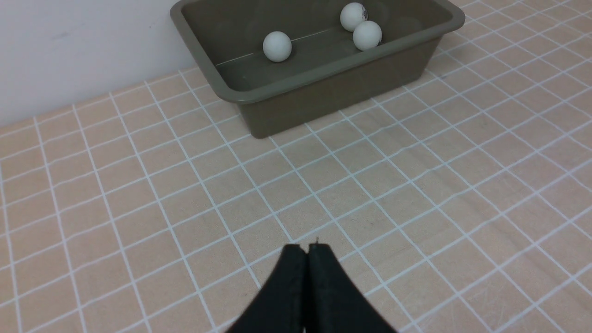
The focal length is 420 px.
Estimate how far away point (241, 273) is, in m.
0.373
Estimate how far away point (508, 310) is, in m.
0.343
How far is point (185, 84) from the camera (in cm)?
55.7
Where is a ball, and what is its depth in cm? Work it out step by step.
Position in the image: (276, 42)
Endpoints: (266, 36), (288, 57)
Span in the image = sqrt((288 - 266)**2 + (57 - 36)**2) = 30 px
Actual span ~ 3.9 cm
Distance from the camera = focal length * actual span / span in the image = 420 * 3.9 / 30 = 54.6 cm
